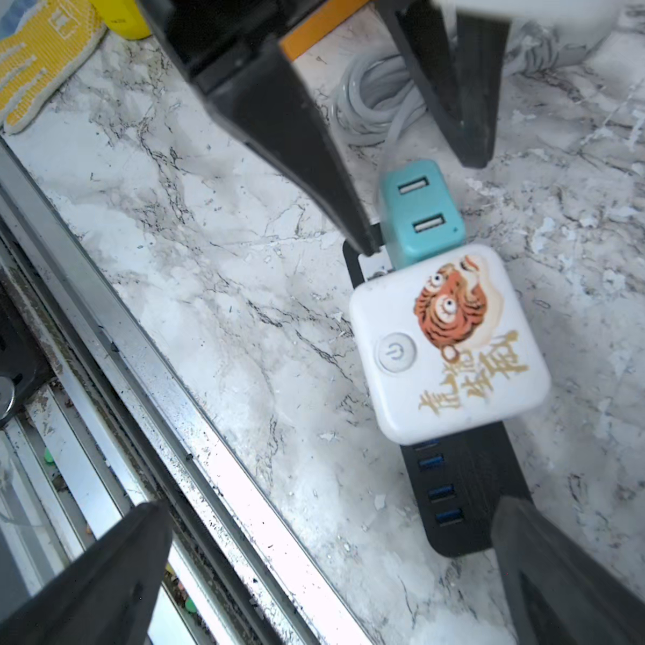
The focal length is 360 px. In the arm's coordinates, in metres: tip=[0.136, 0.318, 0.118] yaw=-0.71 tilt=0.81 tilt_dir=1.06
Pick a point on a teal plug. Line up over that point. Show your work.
Teal plug: at (424, 229)
Going straight down, the gripper lands at: (364, 486)
Error right in the picture ≈ 0.035 m
Error up in the picture ≈ 0.093 m
Picture right, in the arm's axes = (cos(yaw), sin(yaw)) = (cos(-0.71), sin(-0.71)) = (0.758, -0.652)
Picture up, in the arm's axes = (-sin(yaw), cos(yaw)) = (0.652, 0.758)
Move = error right × picture right + error up × picture up = 0.035 × (0.758, -0.652) + 0.093 × (0.652, 0.758) = (0.087, 0.048) m
Goal = tip + move = (0.136, 0.318) + (0.087, 0.048) = (0.223, 0.366) m
Distance to move = √(0.087² + 0.048²) = 0.099 m
Already lined up (within 0.02 m)? 0.099 ≥ 0.02, so no
